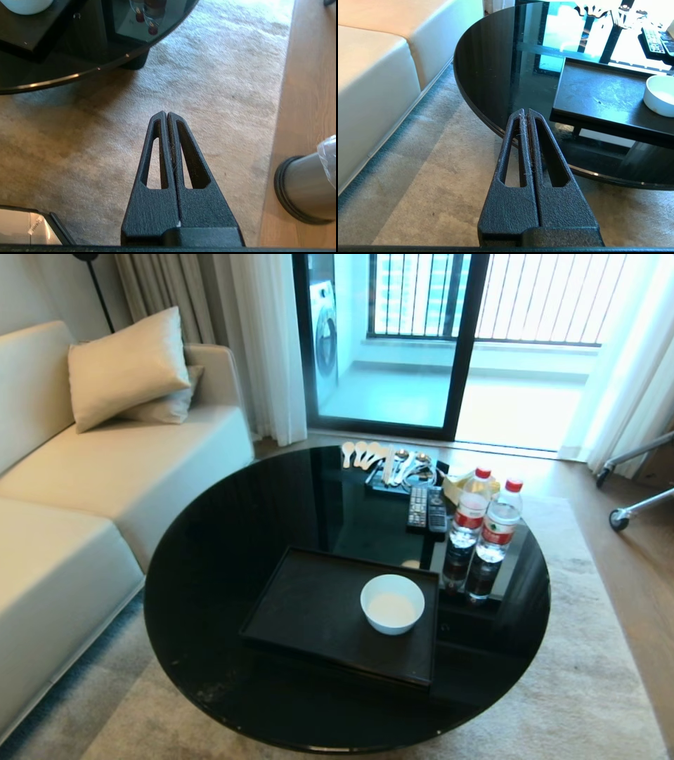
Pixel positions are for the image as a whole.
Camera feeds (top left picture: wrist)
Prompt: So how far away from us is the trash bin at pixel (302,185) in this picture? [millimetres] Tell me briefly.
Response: Maybe 719 millimetres.

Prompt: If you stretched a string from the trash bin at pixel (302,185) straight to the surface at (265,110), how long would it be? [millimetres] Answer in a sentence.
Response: My estimate is 318 millimetres.

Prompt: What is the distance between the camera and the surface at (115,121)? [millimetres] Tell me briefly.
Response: 821 millimetres, roughly.

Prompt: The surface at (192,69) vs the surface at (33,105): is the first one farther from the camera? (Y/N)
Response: Y

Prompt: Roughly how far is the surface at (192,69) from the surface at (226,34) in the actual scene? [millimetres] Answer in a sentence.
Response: It's about 265 millimetres.

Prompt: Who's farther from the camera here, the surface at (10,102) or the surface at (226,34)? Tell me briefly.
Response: The surface at (226,34), I'd say.

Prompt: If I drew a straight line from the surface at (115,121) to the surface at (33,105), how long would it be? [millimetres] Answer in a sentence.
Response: It's about 317 millimetres.

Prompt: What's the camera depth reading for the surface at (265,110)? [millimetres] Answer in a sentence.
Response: It's about 921 millimetres away.

